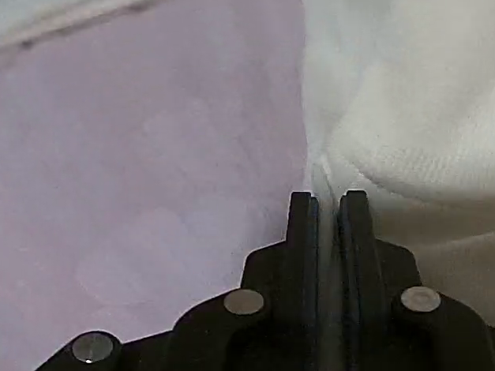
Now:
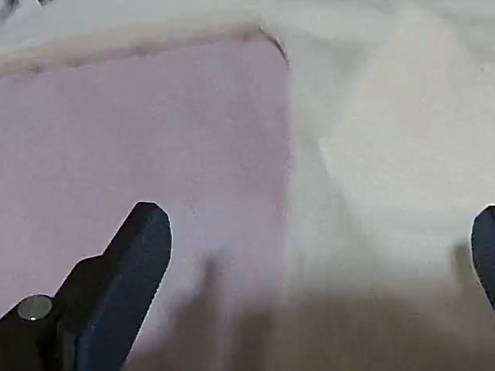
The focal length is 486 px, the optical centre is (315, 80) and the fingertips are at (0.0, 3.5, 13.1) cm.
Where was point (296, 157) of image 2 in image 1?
[308, 135]
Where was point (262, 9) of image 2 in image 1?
out of view
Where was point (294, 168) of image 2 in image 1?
[305, 151]
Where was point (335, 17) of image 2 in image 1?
out of view
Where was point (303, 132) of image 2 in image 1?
[317, 100]
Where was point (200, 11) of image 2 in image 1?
out of view
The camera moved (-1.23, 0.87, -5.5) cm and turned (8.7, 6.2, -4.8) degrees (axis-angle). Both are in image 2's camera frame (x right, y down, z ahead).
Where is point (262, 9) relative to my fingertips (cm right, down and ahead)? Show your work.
Match in image 1: out of view, so can't triangulate
Depth by eye ≈ 31.8 cm
Right of the camera = (x - centre x) * depth / focal length = (262 - 315) * 31.8 / 486 = -3.5 cm
Down from the camera = (y - centre y) * depth / focal length = (9 - 80) * 31.8 / 486 = -4.6 cm
Offset = (right, down, depth) - fingertips = (-3.5, -4.6, 31.8) - (0.0, 3.5, 13.1) = (-3.5, -8.1, 18.7) cm
Between the fingers? no
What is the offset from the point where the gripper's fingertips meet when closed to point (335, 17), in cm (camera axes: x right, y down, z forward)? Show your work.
Match in image 1: out of view, so can't triangulate
Depth by eye ≈ 29.9 cm
Right of the camera = (x - centre x) * depth / focal length = (335 - 315) * 29.9 / 486 = 1.2 cm
Down from the camera = (y - centre y) * depth / focal length = (17 - 80) * 29.9 / 486 = -3.9 cm
Offset = (right, down, depth) - fingertips = (1.2, -3.9, 29.9) - (0.0, 3.5, 13.1) = (1.2, -7.4, 16.8) cm
Between the fingers? no
